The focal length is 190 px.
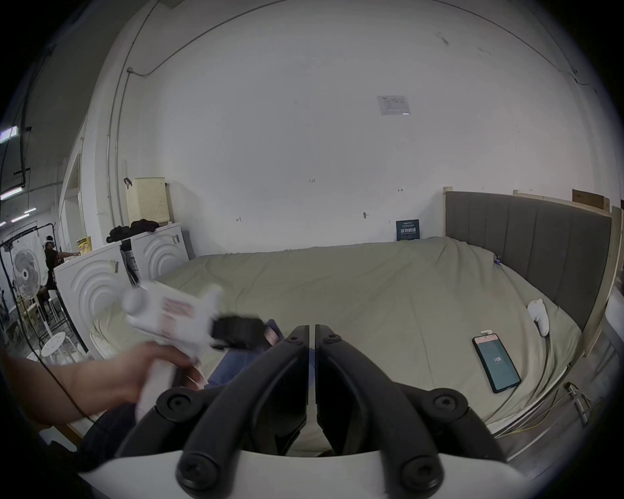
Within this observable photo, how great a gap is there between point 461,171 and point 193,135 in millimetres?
2275

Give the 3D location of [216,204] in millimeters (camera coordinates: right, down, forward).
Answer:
(-815, -390, 1452)

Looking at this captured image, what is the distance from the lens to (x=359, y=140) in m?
1.125

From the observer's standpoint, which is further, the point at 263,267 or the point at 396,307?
the point at 263,267

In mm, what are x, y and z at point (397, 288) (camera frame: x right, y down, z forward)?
(295, 135, 596)

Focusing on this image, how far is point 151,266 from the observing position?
1093mm

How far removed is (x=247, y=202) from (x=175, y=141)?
3.697 ft

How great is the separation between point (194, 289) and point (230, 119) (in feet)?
4.430

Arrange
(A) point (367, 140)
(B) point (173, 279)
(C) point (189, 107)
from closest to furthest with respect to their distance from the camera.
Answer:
(B) point (173, 279) → (A) point (367, 140) → (C) point (189, 107)

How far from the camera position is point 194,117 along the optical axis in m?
1.254

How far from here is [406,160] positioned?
43.36 inches

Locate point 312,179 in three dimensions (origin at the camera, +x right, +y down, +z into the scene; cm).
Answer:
(0.5, -49.4, 126.1)

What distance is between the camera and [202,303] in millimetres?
221

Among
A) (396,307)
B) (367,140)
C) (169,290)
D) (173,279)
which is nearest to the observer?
(169,290)

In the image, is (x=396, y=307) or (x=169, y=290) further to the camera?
(x=396, y=307)

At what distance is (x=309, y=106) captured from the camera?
3.619 feet

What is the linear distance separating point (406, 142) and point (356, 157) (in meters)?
0.381

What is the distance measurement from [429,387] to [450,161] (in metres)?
1.421

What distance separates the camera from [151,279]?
1.075 metres

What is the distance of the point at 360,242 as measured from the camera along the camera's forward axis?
4.343 feet

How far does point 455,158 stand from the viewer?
3.294 ft

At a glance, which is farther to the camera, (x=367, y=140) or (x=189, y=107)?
(x=189, y=107)

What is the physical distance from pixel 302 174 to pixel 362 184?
43.0 cm
